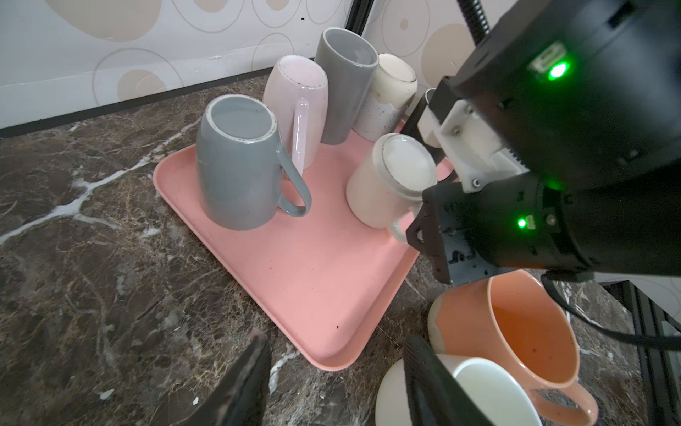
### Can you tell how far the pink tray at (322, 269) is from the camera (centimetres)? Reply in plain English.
The pink tray at (322, 269) sits 25.7 centimetres from the camera.

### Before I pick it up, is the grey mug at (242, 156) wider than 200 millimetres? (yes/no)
no

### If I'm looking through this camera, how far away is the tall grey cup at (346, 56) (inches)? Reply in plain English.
The depth of the tall grey cup at (346, 56) is 11.3 inches.

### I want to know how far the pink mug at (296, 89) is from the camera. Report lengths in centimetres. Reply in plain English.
The camera is separated from the pink mug at (296, 89) by 23.9 centimetres.

